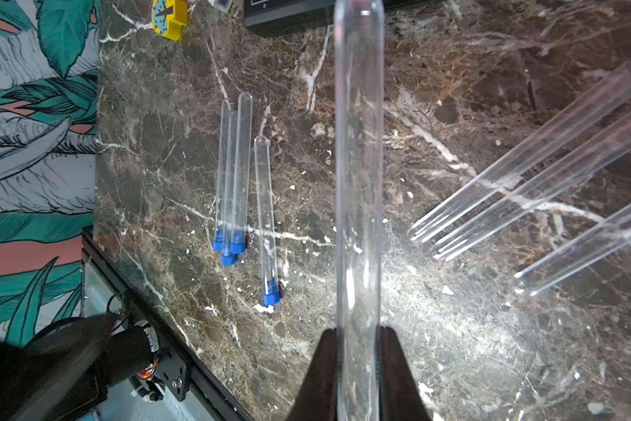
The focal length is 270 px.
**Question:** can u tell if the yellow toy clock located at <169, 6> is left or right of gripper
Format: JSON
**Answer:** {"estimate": "left"}

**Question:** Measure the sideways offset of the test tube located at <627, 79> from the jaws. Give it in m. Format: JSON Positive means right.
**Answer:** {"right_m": 0.143}

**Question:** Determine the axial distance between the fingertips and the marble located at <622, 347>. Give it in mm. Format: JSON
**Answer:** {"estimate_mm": 36}

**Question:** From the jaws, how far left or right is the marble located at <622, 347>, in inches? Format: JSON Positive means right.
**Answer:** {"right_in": 5.9}

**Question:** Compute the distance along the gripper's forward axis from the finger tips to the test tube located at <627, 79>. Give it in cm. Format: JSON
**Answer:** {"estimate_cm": 8.8}

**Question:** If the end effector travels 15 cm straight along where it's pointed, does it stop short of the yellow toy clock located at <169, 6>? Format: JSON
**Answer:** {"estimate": true}

